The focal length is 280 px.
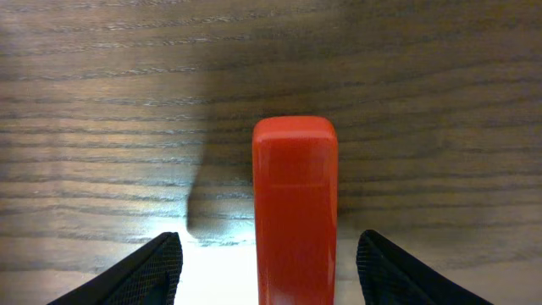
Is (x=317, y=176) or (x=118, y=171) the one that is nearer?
(x=317, y=176)

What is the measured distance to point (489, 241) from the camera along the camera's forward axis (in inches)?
4.21

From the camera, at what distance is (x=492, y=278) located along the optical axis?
0.110 metres

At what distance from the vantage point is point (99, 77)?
99 millimetres

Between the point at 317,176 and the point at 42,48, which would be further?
the point at 42,48

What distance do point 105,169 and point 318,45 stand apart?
0.301ft

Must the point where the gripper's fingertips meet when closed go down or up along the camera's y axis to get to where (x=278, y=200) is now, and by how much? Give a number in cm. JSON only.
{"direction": "up", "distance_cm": 2.2}

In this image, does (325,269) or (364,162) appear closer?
(325,269)

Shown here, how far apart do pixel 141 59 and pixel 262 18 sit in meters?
0.046

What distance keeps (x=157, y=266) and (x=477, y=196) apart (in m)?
0.115

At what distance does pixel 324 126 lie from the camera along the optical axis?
2.78 inches

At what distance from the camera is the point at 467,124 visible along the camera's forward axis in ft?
0.327

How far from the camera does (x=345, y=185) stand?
0.342ft

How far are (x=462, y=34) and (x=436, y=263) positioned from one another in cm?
8.7

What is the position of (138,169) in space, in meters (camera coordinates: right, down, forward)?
(-0.050, 0.007, 0.105)

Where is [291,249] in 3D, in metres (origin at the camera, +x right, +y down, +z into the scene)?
(0.006, 0.026, 0.073)

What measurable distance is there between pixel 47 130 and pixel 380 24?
0.420 ft

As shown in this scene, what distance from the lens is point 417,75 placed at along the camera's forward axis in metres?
0.097

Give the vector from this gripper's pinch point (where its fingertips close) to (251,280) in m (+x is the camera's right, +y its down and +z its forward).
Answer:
(-0.007, 0.017, 0.017)

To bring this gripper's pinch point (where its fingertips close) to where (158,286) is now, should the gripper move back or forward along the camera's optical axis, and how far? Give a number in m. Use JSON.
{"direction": "back", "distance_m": 0.017}

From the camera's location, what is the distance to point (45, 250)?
0.111m

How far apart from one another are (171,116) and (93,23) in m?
0.042

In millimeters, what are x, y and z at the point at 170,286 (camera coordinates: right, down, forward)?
(-31, 42, 86)

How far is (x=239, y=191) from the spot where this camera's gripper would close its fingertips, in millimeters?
25

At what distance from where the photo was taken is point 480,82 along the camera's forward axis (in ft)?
0.319
